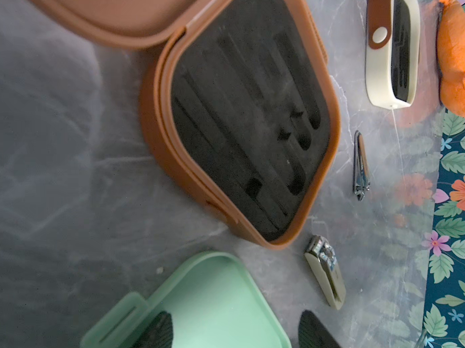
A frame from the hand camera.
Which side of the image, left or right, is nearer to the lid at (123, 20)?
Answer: Left
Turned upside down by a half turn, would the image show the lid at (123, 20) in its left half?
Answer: No
